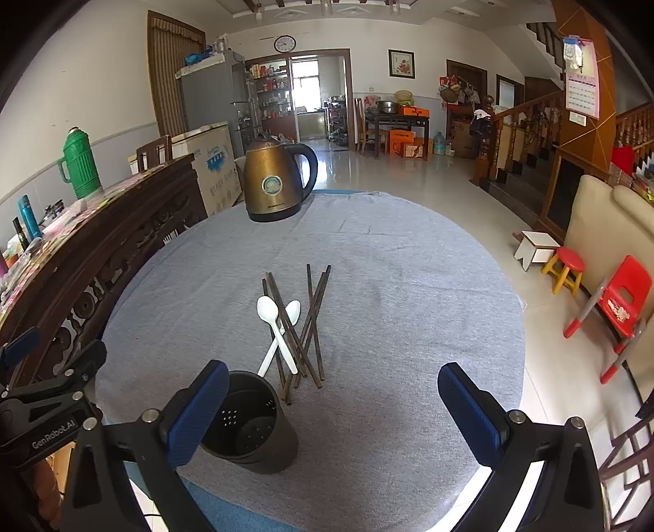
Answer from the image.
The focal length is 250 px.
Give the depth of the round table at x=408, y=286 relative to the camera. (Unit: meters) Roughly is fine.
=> 0.42
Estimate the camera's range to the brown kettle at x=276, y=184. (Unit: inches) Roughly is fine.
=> 23
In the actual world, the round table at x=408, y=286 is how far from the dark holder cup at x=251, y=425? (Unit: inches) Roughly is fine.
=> 13
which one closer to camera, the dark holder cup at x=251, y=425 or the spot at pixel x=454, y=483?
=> spot at pixel x=454, y=483
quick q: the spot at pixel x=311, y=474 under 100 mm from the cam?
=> no
